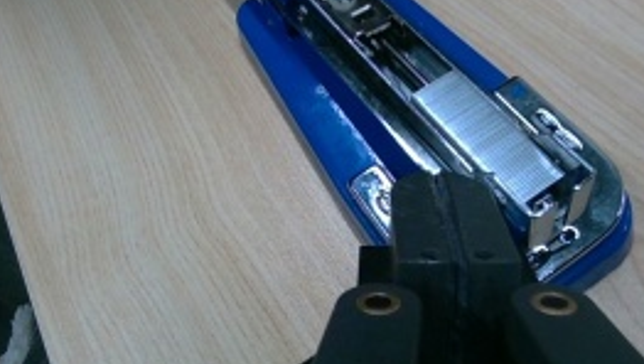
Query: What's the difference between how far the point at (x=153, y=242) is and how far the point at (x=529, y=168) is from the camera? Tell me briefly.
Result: Approximately 53 millimeters.
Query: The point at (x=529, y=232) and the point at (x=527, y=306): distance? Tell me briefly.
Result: Approximately 40 millimeters.
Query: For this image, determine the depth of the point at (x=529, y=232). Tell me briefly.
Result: Estimated at 99 millimeters.
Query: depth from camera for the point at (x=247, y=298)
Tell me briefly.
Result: Somewhere near 138 millimeters.
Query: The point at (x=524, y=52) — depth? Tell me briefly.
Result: Approximately 156 millimeters.
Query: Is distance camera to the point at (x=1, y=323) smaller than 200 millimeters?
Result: no
